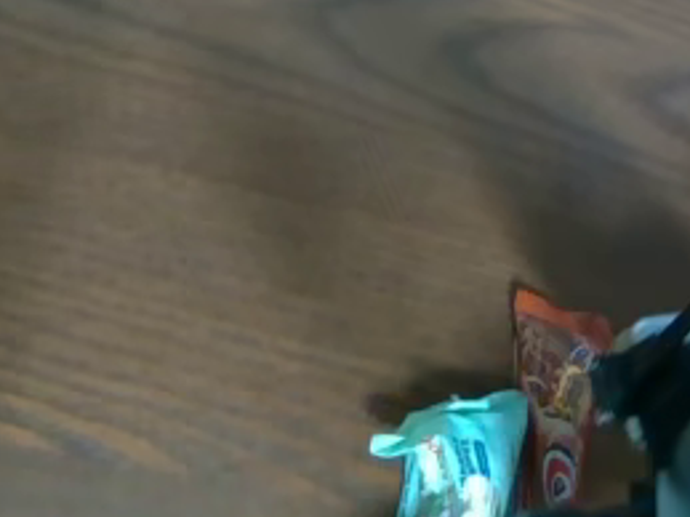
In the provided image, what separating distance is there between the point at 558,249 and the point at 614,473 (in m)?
0.115

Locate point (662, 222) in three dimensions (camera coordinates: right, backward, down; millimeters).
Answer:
(173, -468, -20)

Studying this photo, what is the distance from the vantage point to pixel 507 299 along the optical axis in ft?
1.461

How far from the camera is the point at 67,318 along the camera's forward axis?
0.419 m

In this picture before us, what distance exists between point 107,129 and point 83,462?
166 mm

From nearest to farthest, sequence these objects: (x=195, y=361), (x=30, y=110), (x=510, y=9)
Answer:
(x=195, y=361) → (x=30, y=110) → (x=510, y=9)

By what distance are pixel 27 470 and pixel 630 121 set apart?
36.0 cm

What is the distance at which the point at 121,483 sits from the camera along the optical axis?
0.401m

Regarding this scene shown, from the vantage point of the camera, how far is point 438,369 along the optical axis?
0.432 meters

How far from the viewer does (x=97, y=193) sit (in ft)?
1.439

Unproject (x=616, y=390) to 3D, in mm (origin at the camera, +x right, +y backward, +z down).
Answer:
(95, -303, 45)

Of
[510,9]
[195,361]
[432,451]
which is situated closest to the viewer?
[432,451]

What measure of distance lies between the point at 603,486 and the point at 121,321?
0.245m

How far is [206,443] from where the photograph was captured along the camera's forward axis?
0.409m

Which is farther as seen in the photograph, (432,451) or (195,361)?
(195,361)

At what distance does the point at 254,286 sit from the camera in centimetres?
43.3

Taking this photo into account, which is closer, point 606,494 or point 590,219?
point 606,494

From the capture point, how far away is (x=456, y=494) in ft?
1.232

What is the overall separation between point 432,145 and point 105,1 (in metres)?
0.197

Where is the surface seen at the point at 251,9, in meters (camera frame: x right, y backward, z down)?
(-0.052, -0.479, -0.140)

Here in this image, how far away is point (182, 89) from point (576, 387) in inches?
10.08

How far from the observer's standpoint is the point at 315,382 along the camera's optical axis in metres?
0.423

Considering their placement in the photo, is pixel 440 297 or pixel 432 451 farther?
pixel 440 297
